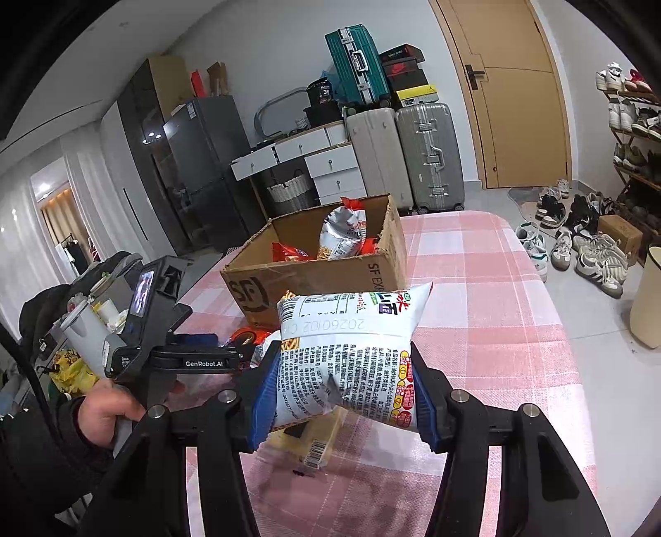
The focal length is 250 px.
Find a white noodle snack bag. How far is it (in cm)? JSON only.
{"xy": [345, 355], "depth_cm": 9.4}
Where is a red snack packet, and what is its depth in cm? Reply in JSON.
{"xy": [283, 252], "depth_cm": 34.0}
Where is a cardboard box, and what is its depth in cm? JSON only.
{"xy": [258, 282], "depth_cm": 26.3}
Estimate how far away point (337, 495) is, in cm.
14.0
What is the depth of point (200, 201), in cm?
201.9
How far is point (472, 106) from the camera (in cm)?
138.8
